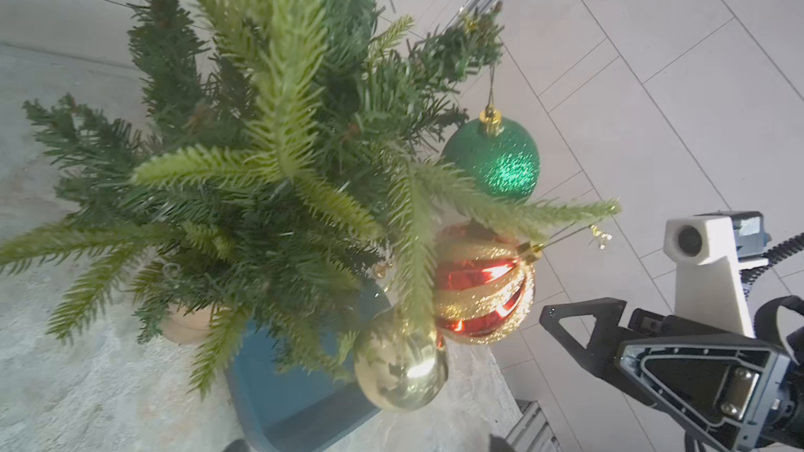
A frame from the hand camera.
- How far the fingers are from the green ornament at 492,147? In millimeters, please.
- I estimate 150 mm.
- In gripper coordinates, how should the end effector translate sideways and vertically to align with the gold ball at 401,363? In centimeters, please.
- Shift 1.4 cm to the right and 5.1 cm down.
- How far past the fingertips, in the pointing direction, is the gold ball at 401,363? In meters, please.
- I'd say 0.080 m.
